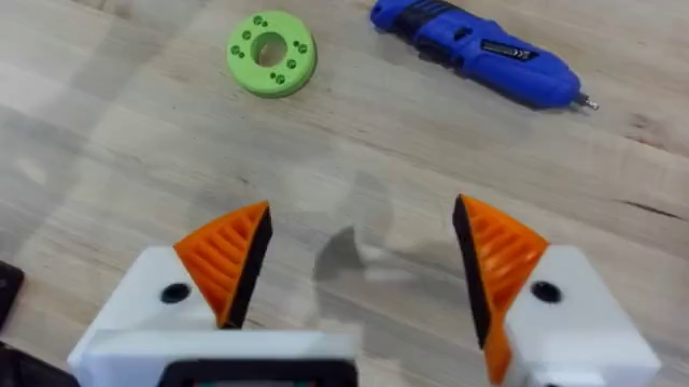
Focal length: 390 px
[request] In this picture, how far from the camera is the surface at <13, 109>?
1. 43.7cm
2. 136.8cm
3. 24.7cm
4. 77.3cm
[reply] 1
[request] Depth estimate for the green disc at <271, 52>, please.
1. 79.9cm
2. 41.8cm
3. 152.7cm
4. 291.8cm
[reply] 2
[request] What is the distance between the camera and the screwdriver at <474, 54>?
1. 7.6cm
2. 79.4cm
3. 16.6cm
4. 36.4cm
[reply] 4
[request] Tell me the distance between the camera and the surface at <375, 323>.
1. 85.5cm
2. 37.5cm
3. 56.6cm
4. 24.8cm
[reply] 2
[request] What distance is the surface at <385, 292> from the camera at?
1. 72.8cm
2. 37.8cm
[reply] 2
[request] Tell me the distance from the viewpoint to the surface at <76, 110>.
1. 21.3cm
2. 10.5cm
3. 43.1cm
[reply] 3
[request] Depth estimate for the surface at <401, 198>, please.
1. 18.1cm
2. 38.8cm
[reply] 2
